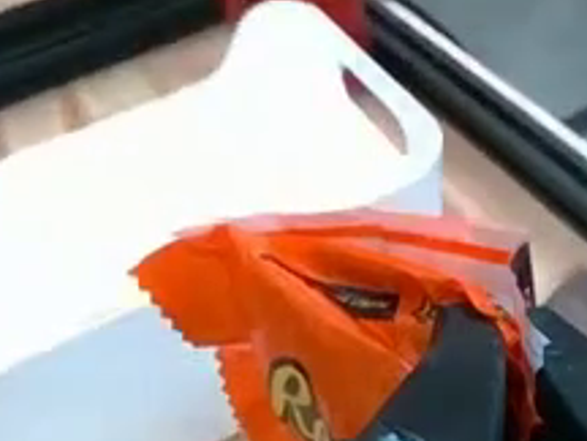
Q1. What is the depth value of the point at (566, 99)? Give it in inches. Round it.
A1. roughly 69 inches

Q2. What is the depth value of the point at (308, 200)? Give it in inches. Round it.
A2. roughly 15 inches

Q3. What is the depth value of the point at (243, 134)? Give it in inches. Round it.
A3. roughly 16 inches

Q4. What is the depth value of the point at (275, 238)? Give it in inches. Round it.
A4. roughly 5 inches

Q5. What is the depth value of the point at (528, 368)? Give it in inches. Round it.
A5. roughly 3 inches

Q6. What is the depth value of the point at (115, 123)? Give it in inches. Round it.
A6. roughly 15 inches

